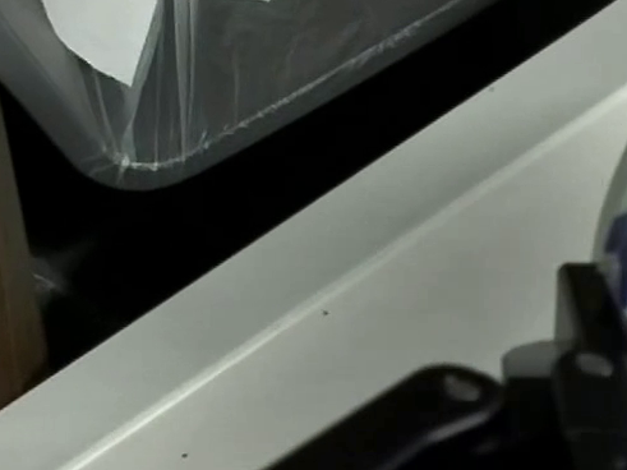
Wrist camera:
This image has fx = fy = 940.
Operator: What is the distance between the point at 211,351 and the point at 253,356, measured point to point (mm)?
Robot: 12mm
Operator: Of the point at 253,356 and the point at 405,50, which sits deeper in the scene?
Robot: The point at 405,50
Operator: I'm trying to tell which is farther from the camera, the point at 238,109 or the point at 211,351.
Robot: The point at 238,109
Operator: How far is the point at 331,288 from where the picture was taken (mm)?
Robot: 254mm
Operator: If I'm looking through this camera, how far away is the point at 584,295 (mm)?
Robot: 148mm
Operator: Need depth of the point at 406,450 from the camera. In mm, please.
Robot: 107mm
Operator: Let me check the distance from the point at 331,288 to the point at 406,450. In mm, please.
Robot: 147mm
